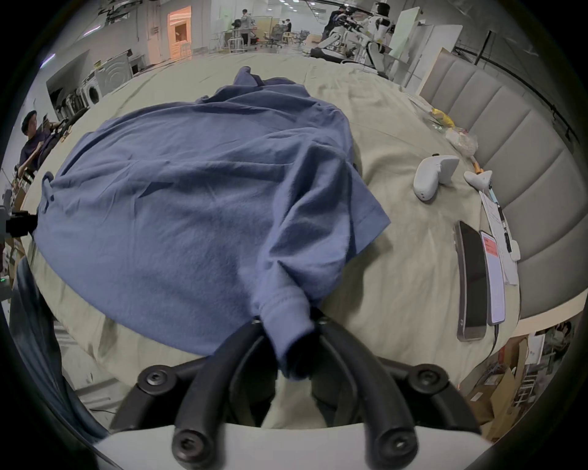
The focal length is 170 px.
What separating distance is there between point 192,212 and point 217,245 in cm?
4.1

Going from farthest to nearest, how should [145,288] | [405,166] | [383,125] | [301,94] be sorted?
[383,125] → [301,94] → [405,166] → [145,288]

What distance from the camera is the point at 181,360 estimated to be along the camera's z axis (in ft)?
0.324

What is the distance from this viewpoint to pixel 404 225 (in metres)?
0.174

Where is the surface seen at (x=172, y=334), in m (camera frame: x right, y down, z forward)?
(-0.099, 0.081, 0.103)

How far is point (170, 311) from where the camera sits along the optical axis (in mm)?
110

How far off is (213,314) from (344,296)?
0.103 metres

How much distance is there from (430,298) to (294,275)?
6.09 inches

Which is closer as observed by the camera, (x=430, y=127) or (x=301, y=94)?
(x=301, y=94)

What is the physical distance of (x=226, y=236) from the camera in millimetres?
134

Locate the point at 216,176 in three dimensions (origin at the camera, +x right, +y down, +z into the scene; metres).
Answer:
(-0.073, -0.056, 0.149)

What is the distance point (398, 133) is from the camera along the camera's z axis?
27.2 centimetres

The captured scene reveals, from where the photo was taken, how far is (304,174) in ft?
0.455

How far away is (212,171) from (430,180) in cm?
28.2

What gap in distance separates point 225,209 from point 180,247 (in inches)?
2.01

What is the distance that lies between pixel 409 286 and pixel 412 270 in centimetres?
1.9

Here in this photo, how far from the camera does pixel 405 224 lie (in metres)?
0.175

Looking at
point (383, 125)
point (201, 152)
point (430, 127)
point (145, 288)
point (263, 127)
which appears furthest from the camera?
point (430, 127)

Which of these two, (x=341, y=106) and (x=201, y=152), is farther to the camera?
(x=341, y=106)

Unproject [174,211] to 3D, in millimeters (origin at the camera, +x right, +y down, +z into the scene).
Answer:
(-111, -22, 136)

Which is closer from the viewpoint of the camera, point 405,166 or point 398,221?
point 398,221

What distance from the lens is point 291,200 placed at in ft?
0.434

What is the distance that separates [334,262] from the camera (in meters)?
0.110
